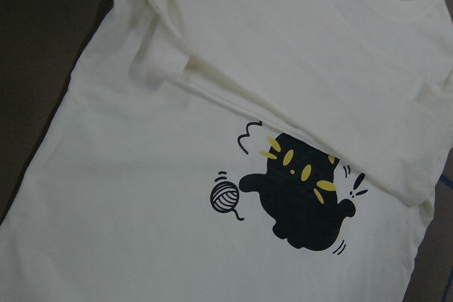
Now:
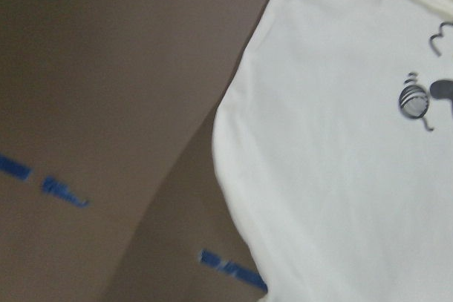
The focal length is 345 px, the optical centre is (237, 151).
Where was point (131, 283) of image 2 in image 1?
out of view
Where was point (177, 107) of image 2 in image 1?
out of view
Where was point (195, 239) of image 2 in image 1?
out of view
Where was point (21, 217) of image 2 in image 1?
out of view
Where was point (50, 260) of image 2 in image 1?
out of view
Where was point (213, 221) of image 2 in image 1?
out of view
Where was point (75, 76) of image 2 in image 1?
out of view
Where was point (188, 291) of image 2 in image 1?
out of view
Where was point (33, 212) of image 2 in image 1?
out of view
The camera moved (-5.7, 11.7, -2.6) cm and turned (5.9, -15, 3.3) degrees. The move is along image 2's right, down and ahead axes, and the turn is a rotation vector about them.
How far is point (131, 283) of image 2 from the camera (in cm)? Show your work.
In image 1: out of view, so can't triangulate
Estimated depth ≈ 27.6 cm
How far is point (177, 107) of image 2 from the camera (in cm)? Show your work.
In image 1: out of view, so can't triangulate
Estimated depth ≈ 28.0 cm
